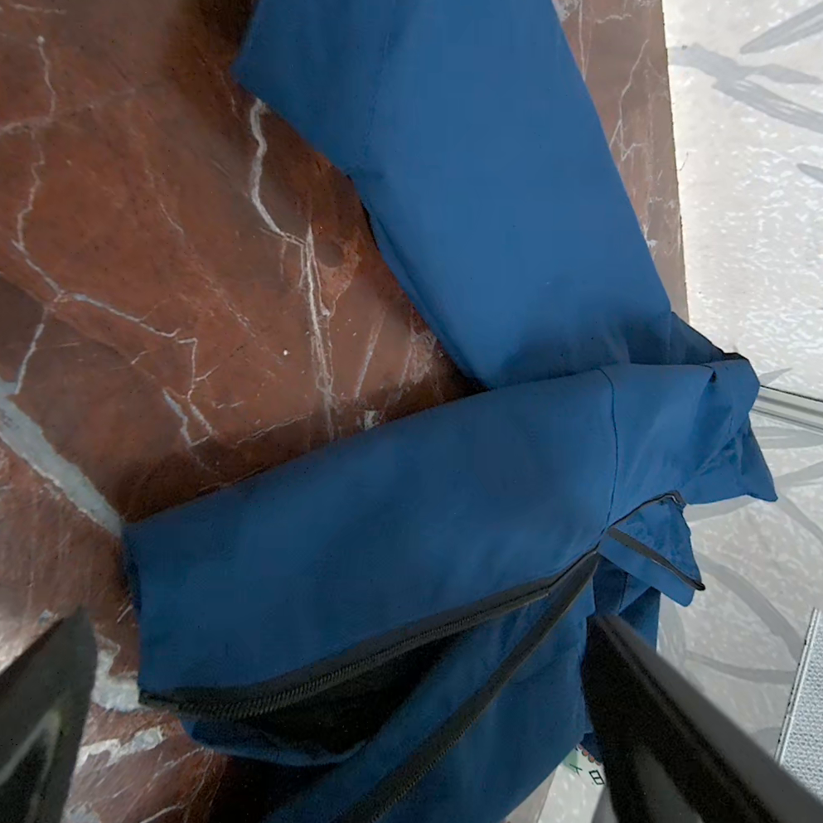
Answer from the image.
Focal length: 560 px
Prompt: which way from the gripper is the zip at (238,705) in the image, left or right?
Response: left

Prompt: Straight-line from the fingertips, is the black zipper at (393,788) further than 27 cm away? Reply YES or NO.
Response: NO

